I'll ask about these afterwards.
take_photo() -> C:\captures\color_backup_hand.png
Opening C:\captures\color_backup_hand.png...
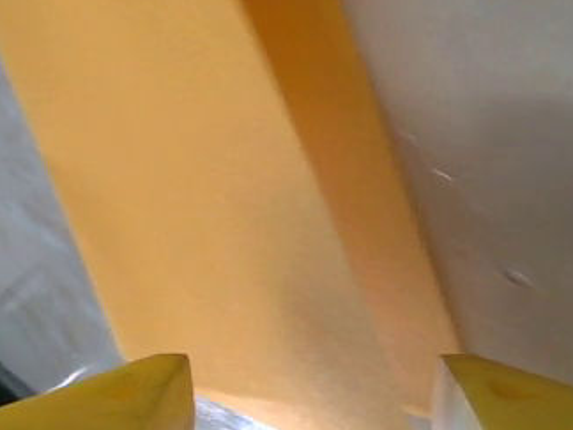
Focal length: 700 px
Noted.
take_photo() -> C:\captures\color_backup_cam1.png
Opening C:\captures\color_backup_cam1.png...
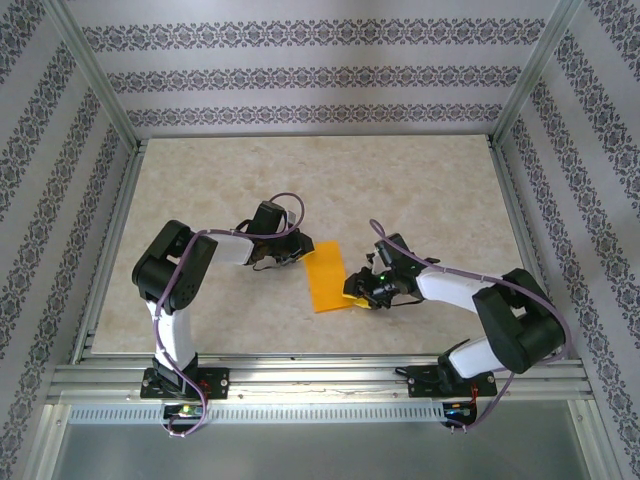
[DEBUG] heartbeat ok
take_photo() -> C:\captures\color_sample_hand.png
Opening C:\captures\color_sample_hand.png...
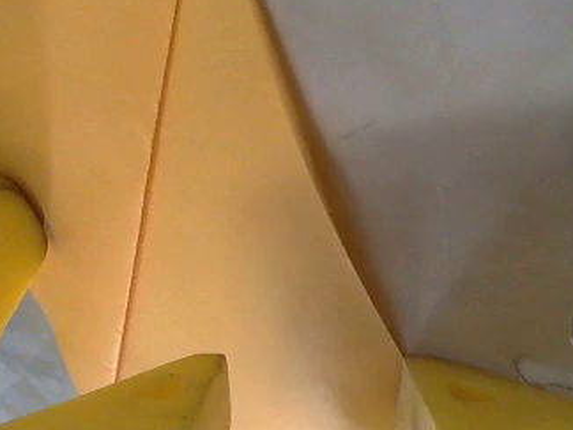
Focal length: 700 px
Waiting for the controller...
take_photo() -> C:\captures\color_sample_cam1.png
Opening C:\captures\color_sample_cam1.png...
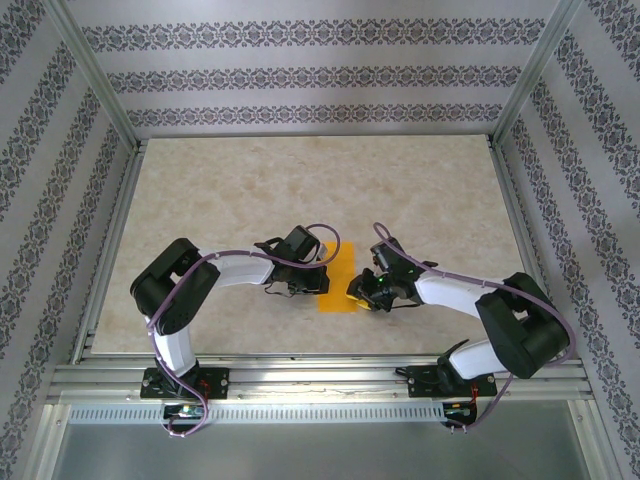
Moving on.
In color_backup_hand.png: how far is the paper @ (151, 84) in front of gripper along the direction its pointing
Approx. 0.039 m.
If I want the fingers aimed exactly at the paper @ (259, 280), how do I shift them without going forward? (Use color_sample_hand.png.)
0.008 m to the left, 0.009 m up.
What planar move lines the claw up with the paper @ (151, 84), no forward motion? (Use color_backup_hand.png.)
0.027 m to the left, 0.028 m up.
